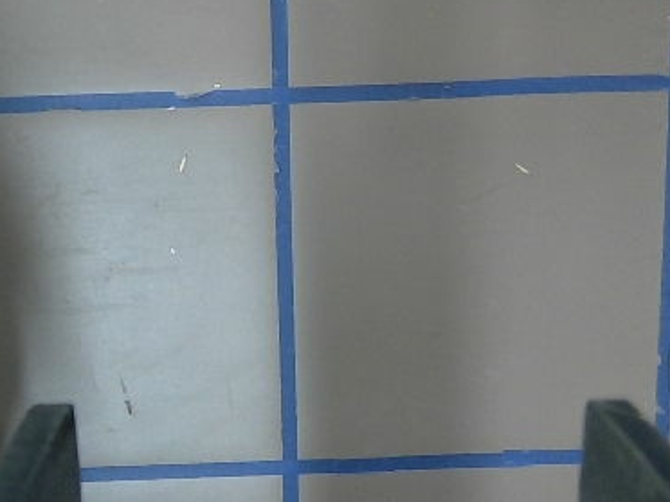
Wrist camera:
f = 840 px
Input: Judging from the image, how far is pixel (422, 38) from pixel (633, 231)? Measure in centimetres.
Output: 17.6
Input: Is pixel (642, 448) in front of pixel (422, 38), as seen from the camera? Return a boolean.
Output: true
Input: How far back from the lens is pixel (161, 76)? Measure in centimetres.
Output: 49.0
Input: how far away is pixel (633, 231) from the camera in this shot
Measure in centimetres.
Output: 53.3
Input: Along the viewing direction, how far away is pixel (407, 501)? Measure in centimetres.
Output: 55.3
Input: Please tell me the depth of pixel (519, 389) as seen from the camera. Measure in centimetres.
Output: 54.6
